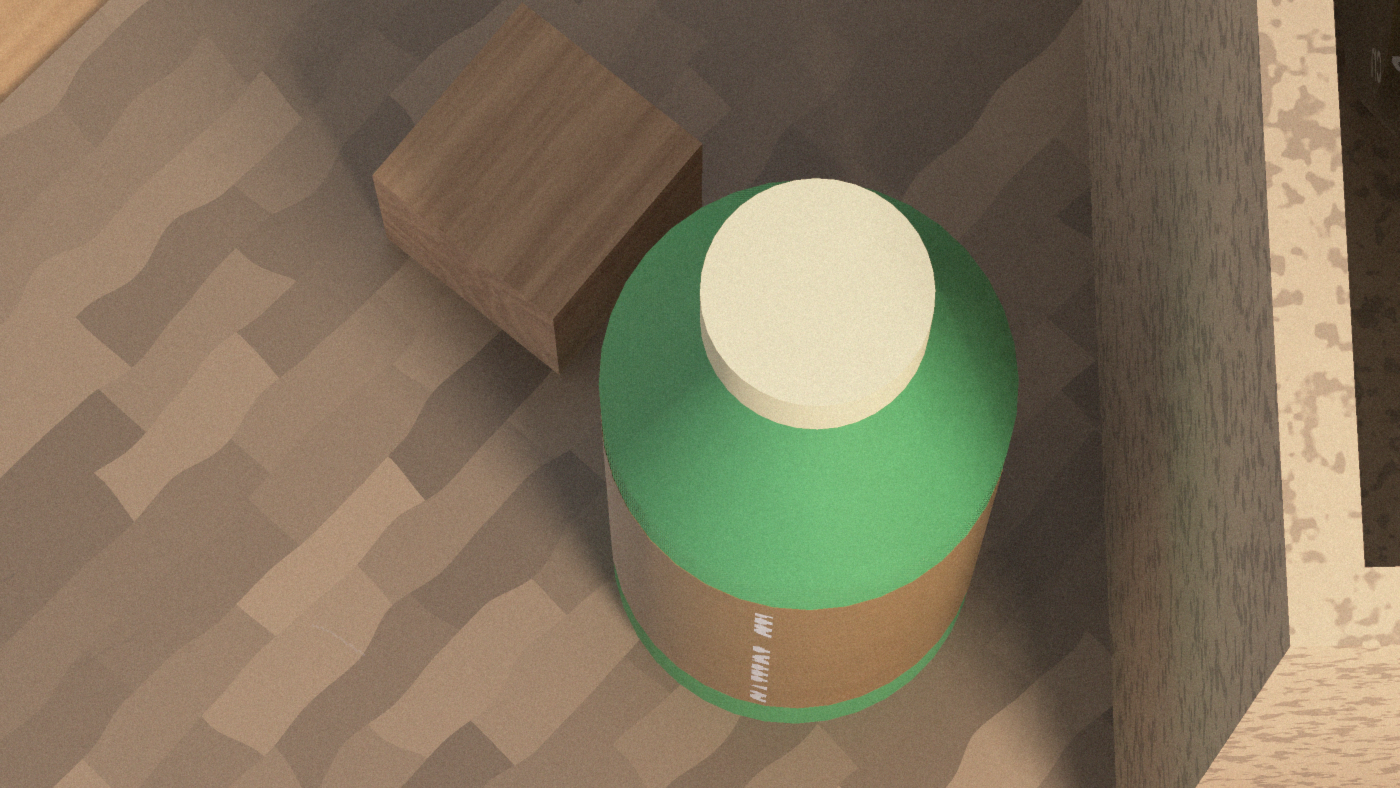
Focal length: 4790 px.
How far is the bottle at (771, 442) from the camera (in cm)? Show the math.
Real span ≈ 5.6 cm
Edge pixels: (600, 398), (993, 500)
Span in the image = sqrt((993 - 600)^2 + (500 - 398)^2) = 406 px
Distance from the camera = focal length * real span / span in the image = 4790 * 5.6 / 406 = 66.1 cm
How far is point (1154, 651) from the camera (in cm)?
69.2
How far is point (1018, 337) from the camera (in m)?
0.774
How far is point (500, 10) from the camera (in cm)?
78.7
